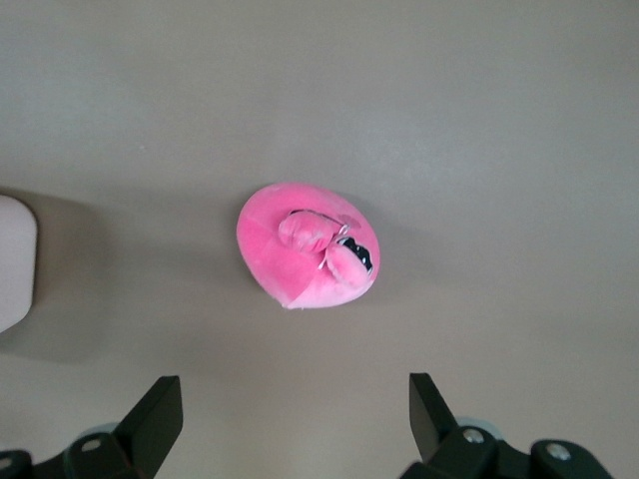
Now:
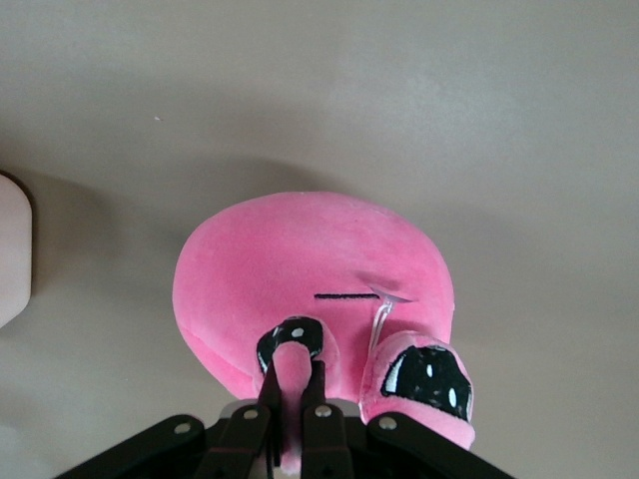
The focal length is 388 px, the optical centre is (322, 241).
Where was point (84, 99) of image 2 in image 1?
[85, 135]
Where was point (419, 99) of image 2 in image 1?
[342, 118]
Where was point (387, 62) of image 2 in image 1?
[315, 93]
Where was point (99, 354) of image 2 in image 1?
[90, 357]
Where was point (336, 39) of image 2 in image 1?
[277, 79]
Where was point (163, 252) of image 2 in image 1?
[148, 256]
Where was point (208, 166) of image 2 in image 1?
[184, 180]
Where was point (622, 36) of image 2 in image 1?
[478, 66]
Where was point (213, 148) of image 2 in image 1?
[187, 166]
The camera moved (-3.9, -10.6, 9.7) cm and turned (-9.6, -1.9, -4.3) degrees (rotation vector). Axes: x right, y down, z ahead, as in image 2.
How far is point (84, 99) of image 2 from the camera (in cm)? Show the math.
Match in image 1: (85, 135)
Lens distortion: small
Corrected for the turn = (85, 135) rotated by (9.6, 1.9, 4.3) degrees = (99, 46)
Parallax in y = 46 - 99 = -53 px
Pixels from centre = 46 - 241 = -195 px
Depth = (focal length * move down - pixels from centre * move ahead) / parallax = (388 * (-10.6) - (-195) * 9.7) / (-53) = (-4112.8 - (-1891.5)) / (-53) = -2221.3 / (-53) = 41.9 cm
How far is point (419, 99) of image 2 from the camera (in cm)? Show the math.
Match in image 1: (342, 118)
Lens distortion: small
Corrected for the turn = (342, 118) rotated by (9.6, 1.9, 4.3) degrees = (369, 44)
Parallax in y = 44 - 99 = -55 px
Pixels from centre = 44 - 241 = -197 px
Depth = (focal length * move down - pixels from centre * move ahead) / parallax = (388 * (-10.6) - (-197) * 9.7) / (-55) = (-4112.8 - (-1910.9)) / (-55) = -2201.9 / (-55) = 40.0 cm
